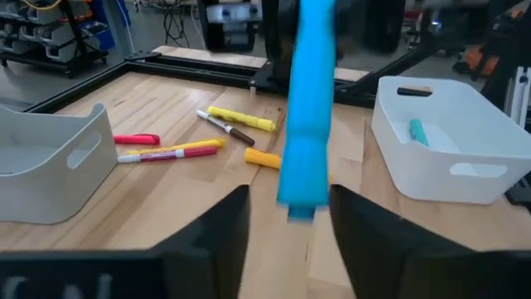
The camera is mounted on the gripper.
Would choosing the teal marker at (416, 124) be an error if the request was for whichever of the teal marker at (416, 124) and the blue marker at (303, 183) is further left in the image?
Yes.
If the image were mirrored left-to-right, which side would the teal marker at (416, 124) be on relative to the pink marker at (187, 153), right or left?
Left.
Would choosing the pink marker at (187, 153) be an error if the request was for whichever of the pink marker at (187, 153) and the blue marker at (303, 183) is further right in the image?
Yes.
